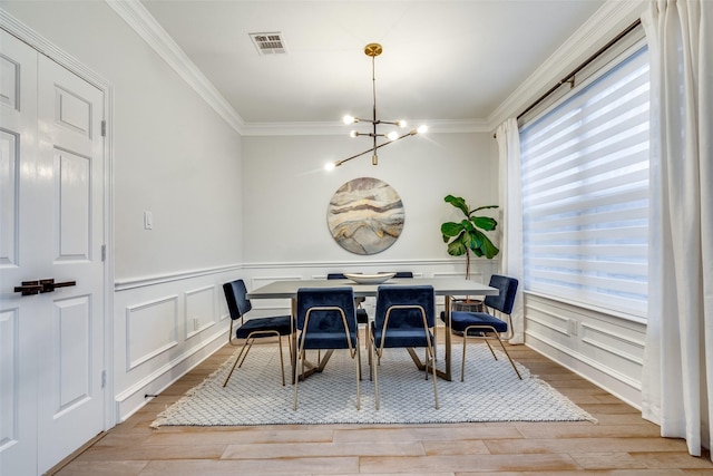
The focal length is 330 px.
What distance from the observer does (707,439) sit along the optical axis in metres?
1.76

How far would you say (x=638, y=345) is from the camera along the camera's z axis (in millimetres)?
2152

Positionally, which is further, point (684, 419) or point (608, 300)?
point (608, 300)

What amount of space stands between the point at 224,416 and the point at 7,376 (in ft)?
3.65

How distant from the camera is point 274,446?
181 cm

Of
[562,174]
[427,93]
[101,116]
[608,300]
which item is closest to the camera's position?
[101,116]

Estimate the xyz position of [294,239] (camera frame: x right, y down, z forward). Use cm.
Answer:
(-84, 2, 445)

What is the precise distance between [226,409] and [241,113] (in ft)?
10.9

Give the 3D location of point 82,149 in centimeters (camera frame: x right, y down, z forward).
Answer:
(-154, -49, 184)

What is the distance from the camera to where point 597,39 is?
2494mm

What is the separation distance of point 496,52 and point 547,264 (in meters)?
2.03

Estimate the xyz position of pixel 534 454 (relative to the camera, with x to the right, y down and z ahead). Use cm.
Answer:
(93, 114, 172)

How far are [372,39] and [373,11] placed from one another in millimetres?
307

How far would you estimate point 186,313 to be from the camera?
2922 millimetres

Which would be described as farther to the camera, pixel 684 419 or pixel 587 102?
pixel 587 102

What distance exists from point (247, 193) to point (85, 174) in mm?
2609

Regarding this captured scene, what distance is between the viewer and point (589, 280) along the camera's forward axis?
8.69 feet

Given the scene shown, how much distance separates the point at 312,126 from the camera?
14.5 ft

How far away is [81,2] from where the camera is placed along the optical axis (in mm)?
1860

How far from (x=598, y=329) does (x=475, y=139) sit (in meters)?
2.87

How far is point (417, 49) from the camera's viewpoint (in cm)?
278

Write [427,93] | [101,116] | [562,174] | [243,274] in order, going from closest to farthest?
[101,116], [562,174], [427,93], [243,274]

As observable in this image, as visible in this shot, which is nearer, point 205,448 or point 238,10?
point 205,448
